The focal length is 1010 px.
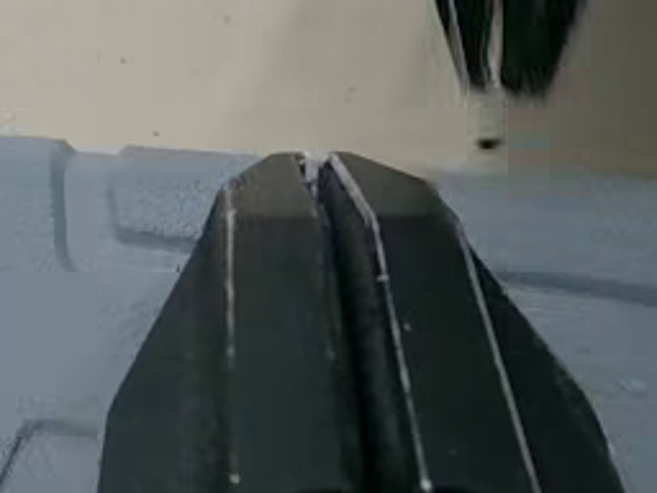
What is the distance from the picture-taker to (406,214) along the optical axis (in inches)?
3.08

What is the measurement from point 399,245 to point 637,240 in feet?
0.16

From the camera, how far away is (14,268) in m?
0.12

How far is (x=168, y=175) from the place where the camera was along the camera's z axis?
0.13 m

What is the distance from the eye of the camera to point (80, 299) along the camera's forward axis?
0.11 meters

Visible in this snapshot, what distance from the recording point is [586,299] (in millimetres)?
104

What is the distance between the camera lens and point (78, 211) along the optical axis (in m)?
0.12

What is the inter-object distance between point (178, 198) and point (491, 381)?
64 mm

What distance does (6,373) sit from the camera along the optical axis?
106mm

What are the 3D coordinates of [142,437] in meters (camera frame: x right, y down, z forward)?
(-0.012, 0.012, 0.062)

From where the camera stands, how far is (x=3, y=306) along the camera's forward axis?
4.40 inches

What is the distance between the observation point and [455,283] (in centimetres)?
7.3

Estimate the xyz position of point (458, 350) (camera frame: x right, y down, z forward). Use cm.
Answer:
(0.8, 0.7, 6.6)

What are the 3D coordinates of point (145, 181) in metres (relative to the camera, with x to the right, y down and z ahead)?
(-0.023, -0.008, 0.124)
